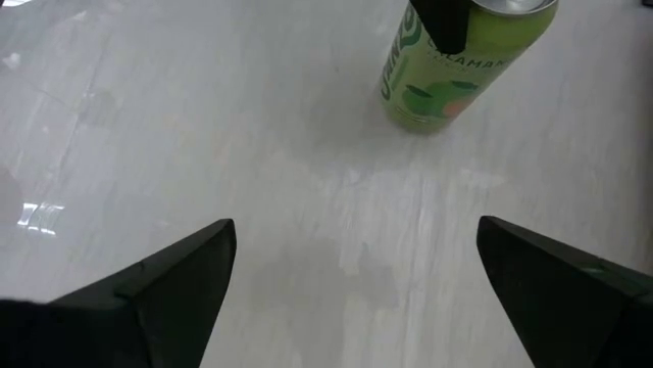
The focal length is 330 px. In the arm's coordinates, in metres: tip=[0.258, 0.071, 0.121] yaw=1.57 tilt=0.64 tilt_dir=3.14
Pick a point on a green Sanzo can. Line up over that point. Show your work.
Green Sanzo can: pixel (434, 81)
Spot straight below the gripper: (342, 262)
Gap right in the picture ≈ 0.049 m
Gap up in the picture ≈ 0.094 m
Picture right, in the arm's axes = (cos(yaw), sin(yaw)) = (cos(1.57), sin(1.57)) = (0.001, 1.000)
Picture up, in the arm's axes = (-sin(yaw), cos(yaw)) = (-1.000, 0.001)
Move = gap right × picture right + gap up × picture up = 0.049 × (0.001, 1.000) + 0.094 × (-1.000, 0.001) = (-0.094, 0.049) m
Goal = tip + move = (0.258, 0.071) + (-0.094, 0.049) = (0.164, 0.120) m
Length of the move = √((-0.094)² + 0.049²) = 0.106 m
Lined up before the move (within 0.02 m)? 0.106 ≥ 0.02, so no
